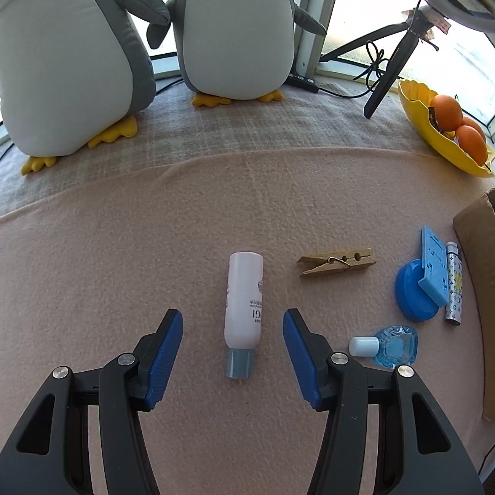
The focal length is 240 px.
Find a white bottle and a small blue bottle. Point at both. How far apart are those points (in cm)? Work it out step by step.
White bottle: at (243, 301), depth ~ 12.3 cm
Small blue bottle: at (390, 345), depth ~ 11.9 cm
Offset in the image plane ~ 10.3 cm
Depth offset = 12.3 - 11.9 = 0.4 cm
Straight-line distance = sqrt(offset in the image plane**2 + depth offset**2) = sqrt(10.3**2 + 0.4**2) = 10.3 cm
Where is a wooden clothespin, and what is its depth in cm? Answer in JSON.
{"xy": [337, 262], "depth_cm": 14.1}
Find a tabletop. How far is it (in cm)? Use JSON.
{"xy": [85, 267], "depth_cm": 14.4}
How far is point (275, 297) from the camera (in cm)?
14.2
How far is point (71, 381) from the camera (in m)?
0.060
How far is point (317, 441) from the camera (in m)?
0.107
